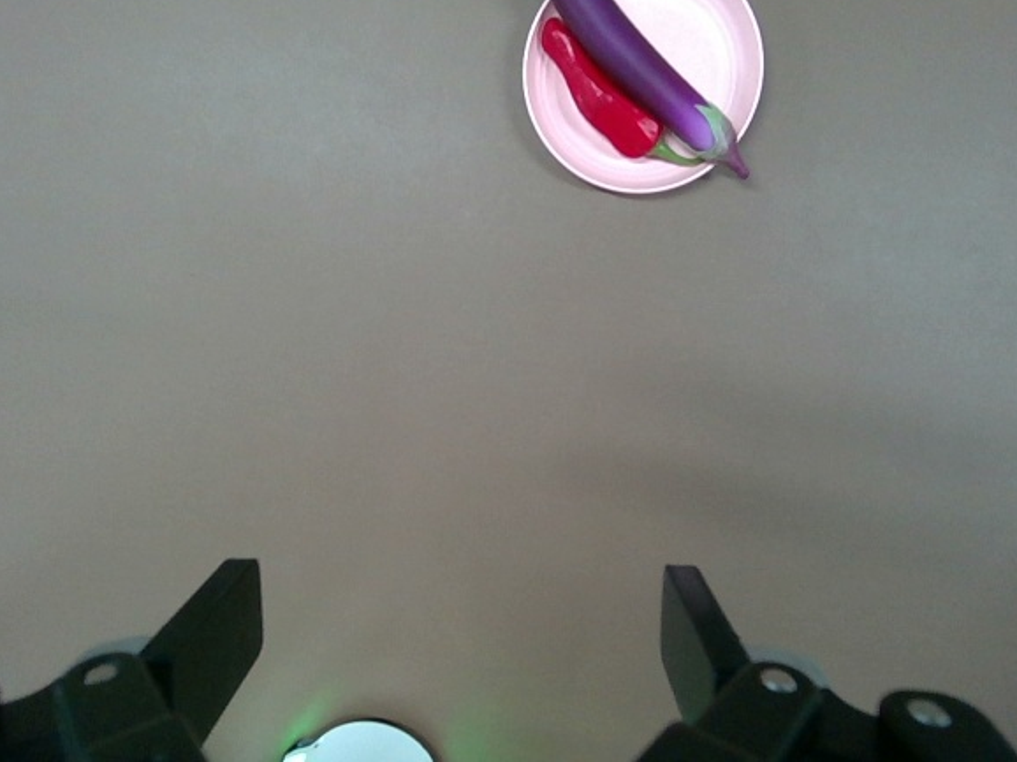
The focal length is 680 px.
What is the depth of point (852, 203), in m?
0.595
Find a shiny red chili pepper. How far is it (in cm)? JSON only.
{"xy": [634, 132], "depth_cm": 56.5}
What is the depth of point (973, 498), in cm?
62.6
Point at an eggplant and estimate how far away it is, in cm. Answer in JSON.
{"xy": [588, 6], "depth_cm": 52.3}
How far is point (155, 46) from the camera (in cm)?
60.6
